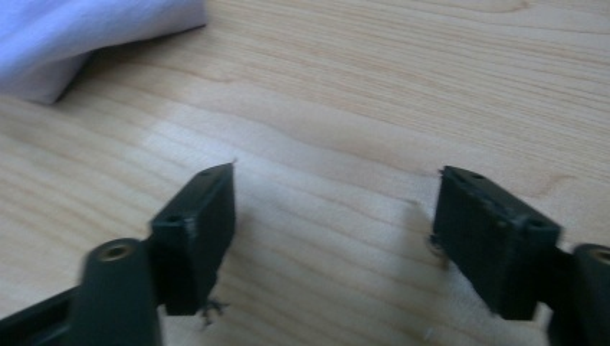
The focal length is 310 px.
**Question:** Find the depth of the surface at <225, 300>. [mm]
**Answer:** around 95 millimetres

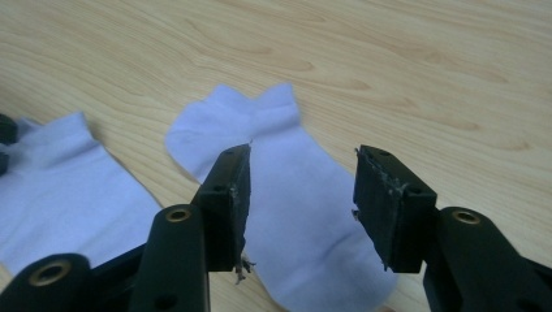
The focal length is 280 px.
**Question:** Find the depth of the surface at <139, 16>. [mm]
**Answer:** around 285 millimetres

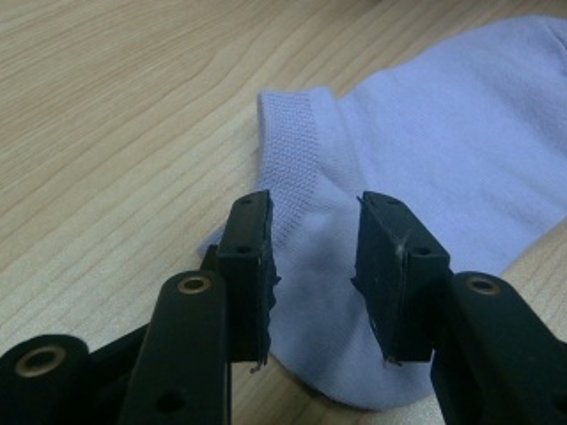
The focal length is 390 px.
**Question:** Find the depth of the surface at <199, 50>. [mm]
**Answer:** around 160 millimetres

